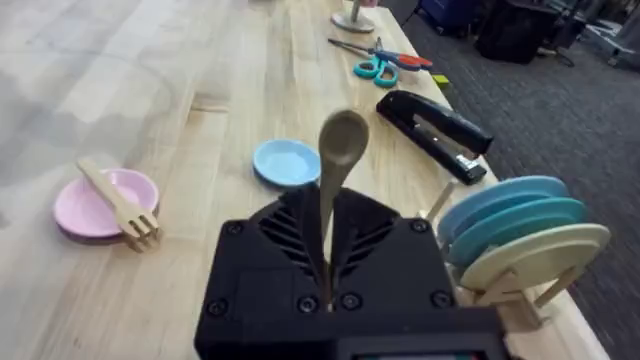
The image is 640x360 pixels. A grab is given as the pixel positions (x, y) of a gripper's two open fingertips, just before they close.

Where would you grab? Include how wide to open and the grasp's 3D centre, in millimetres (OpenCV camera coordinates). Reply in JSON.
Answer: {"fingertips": [[48, 220], [164, 195]], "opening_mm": 90, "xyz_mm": [-188, 28, 321]}

